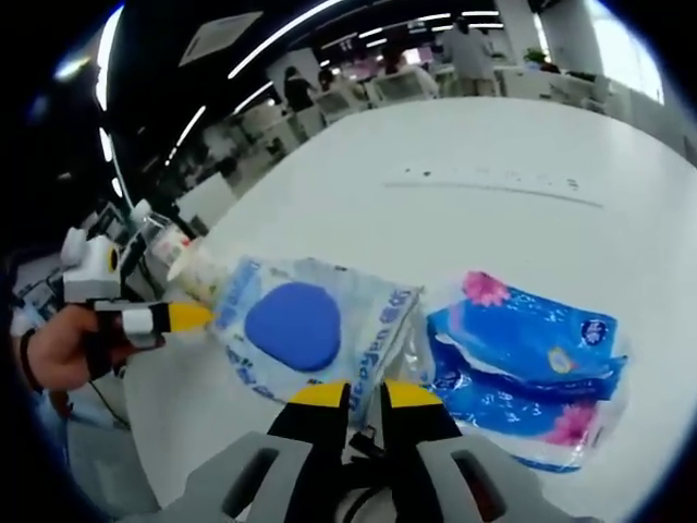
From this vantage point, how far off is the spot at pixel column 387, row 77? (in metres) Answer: 1.472 metres.
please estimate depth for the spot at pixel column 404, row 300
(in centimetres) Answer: 15.3 centimetres.
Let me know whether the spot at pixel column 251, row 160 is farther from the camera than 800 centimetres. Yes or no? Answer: No.
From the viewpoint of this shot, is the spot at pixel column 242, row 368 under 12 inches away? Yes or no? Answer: Yes.
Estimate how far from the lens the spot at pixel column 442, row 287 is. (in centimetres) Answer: 16.9 centimetres.
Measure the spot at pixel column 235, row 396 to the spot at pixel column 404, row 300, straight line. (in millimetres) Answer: 174 millimetres.
